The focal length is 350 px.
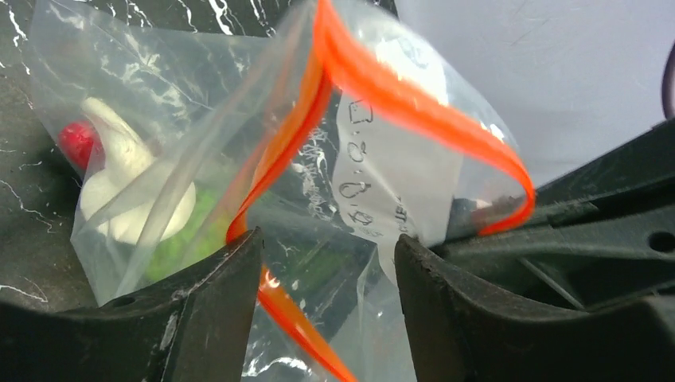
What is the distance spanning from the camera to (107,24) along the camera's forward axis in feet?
0.900

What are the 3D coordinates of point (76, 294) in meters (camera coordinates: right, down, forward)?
(-0.195, 0.077, 0.259)

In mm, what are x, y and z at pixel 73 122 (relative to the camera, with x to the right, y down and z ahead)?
(-194, -54, 256)

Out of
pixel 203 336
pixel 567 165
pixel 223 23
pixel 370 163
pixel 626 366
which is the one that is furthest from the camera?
pixel 567 165

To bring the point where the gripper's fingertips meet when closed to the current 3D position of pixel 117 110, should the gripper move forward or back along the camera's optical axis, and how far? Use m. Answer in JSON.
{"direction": "forward", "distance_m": 0.130}

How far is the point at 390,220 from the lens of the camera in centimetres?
13.2

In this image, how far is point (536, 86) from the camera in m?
0.604

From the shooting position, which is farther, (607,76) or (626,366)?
(607,76)

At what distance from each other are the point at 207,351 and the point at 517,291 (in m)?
0.126

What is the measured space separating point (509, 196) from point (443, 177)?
0.024 metres

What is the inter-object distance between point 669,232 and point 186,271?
0.529 ft

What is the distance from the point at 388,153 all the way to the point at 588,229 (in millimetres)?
80

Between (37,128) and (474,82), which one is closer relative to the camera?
(37,128)

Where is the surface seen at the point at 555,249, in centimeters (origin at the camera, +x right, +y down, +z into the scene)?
(8.0, 2.0, 12.2)

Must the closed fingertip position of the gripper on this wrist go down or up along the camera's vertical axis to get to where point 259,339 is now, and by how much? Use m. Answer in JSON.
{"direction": "down", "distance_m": 0.148}

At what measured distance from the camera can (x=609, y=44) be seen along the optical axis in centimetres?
52.2

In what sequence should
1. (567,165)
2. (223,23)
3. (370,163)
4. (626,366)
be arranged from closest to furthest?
1. (626,366)
2. (370,163)
3. (223,23)
4. (567,165)

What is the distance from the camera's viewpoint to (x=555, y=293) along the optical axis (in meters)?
0.145

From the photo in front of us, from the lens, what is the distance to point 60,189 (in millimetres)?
252

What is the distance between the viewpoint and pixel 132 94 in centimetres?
29.0

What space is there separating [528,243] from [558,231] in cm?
1.3

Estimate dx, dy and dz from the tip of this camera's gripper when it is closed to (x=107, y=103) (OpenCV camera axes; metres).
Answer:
(-0.179, -0.092, 0.125)

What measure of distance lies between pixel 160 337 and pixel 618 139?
740 millimetres

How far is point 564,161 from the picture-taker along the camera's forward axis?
2.099 feet

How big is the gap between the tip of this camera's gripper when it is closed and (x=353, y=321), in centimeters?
41.7

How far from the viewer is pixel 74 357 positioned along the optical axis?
0.154 feet

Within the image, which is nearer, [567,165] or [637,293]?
[637,293]
